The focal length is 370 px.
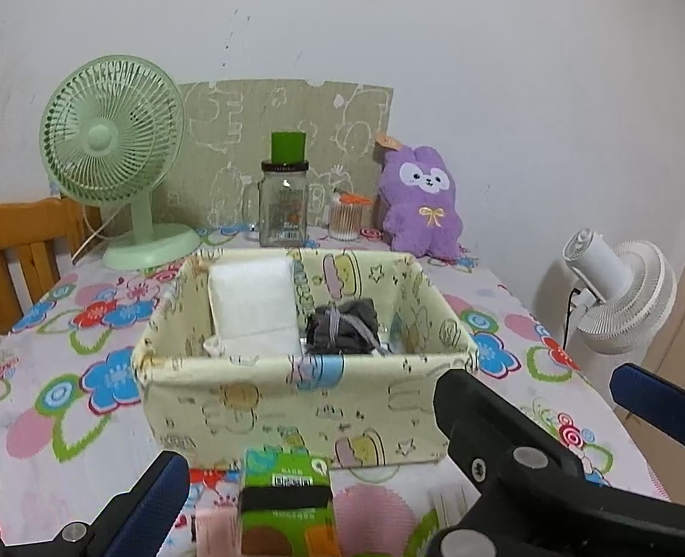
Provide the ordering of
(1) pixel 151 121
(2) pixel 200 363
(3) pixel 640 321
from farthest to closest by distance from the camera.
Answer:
(3) pixel 640 321, (1) pixel 151 121, (2) pixel 200 363

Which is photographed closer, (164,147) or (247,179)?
(164,147)

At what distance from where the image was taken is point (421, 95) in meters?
0.618

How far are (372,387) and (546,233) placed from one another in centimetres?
76.2

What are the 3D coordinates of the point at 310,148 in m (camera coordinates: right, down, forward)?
(-0.056, -0.238, 0.641)

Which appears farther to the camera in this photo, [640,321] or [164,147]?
[640,321]

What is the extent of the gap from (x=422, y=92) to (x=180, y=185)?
0.475m

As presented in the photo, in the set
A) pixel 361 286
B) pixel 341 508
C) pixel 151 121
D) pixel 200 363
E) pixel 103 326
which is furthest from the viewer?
pixel 151 121

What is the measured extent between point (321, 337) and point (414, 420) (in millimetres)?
112

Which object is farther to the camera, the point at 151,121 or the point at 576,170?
the point at 576,170

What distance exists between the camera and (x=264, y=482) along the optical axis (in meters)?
0.177

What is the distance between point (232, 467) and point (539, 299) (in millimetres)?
862

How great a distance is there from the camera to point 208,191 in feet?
2.111

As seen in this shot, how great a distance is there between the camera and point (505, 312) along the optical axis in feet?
1.482

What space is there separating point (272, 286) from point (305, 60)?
49.0 cm

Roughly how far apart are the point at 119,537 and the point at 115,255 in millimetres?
548

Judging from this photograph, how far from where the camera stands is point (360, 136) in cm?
64.2

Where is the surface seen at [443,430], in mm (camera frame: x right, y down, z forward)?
(29, 42, 94)

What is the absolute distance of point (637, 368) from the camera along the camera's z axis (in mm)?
113

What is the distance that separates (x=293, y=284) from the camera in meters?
0.292

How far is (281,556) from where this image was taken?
0.138 meters

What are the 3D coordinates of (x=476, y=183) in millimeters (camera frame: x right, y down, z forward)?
(269, -202, 702)

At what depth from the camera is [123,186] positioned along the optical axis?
1.378 feet
